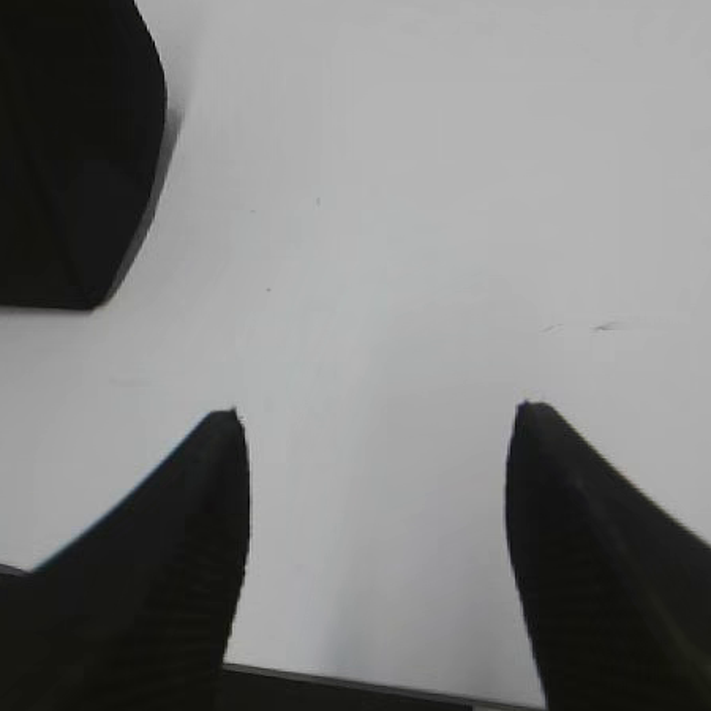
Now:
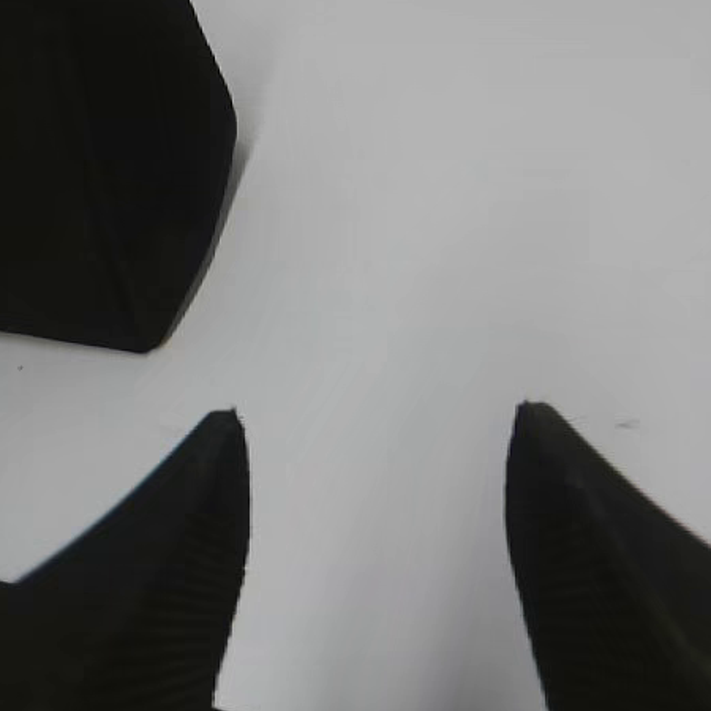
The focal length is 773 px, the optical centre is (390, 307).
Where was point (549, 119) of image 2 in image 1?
[483, 65]
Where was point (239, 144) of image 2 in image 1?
[171, 109]
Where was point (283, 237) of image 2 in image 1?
[226, 194]
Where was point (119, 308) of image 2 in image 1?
[52, 259]
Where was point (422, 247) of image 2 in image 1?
[372, 190]
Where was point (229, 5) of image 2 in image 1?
out of view
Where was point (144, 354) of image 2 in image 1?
[85, 312]
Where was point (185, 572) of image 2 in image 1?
on the gripper
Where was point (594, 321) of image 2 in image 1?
[558, 241]
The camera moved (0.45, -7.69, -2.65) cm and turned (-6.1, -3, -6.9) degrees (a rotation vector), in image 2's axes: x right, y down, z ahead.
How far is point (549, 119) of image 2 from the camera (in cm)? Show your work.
Match in image 1: (483, 65)
Lens distortion: small
Without the rotation = (483, 65) rotated by (6.1, 3, 6.9) degrees = (564, -15)
Parallax in y = -15 - 119 = -134 px
Pixels from centre = -15 - 307 = -322 px
Depth = (focal length · move down - pixels from centre · move ahead) / parallax = (773 · (-7.69) - (-322) · (-2.65)) / (-134) = (-5944.37 - 853.3) / (-134) = -6797.67 / (-134) = 50.7 cm
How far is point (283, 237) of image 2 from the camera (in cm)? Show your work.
Match in image 1: (226, 194)
Lens distortion: small
Without the rotation = (226, 194) rotated by (6.1, 3, 6.9) degrees = (284, 93)
Parallax in y = 93 - 237 = -144 px
Pixels from centre = 93 - 307 = -214 px
Depth = (focal length · move down - pixels from centre · move ahead) / parallax = (773 · (-7.69) - (-214) · (-2.65)) / (-144) = (-5944.37 - 567.1) / (-144) = -6511.47 / (-144) = 45.2 cm
